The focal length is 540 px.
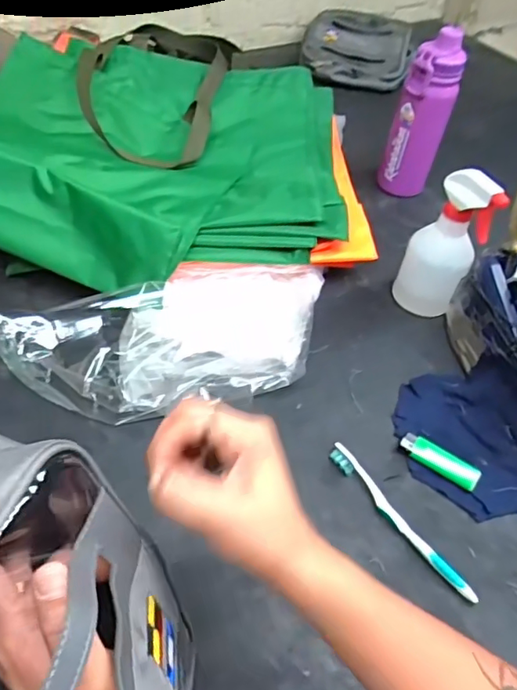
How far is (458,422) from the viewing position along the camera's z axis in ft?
1.91

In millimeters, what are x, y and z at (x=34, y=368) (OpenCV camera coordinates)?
(-243, 26, 584)

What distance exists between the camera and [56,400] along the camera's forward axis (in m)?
0.56

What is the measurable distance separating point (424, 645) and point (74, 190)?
54.2cm

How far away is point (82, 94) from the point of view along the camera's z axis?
0.73 meters

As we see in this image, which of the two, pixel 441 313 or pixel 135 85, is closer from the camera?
pixel 441 313

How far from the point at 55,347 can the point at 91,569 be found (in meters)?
0.41

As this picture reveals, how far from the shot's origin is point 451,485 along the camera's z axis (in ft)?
1.74

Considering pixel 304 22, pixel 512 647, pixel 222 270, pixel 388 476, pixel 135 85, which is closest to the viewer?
pixel 512 647

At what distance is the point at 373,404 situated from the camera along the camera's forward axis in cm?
60.3

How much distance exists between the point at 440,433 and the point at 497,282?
0.18 m

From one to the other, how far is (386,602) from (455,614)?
0.21m

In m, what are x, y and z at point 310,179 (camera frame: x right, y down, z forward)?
(0.067, -0.213, 0.694)

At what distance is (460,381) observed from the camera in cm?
61.5

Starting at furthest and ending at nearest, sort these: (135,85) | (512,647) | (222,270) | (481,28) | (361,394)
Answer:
(481,28) > (135,85) > (222,270) > (361,394) > (512,647)

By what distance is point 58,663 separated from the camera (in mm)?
200

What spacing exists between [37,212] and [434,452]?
50.4cm

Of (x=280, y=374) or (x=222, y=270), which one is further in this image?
(x=222, y=270)

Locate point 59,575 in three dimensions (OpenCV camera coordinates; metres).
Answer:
(-0.085, 0.098, 0.230)

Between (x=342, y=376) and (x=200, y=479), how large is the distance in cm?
36.8

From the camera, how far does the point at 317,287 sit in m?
0.70

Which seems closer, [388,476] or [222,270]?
[388,476]

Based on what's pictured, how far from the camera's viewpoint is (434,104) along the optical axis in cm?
76.2
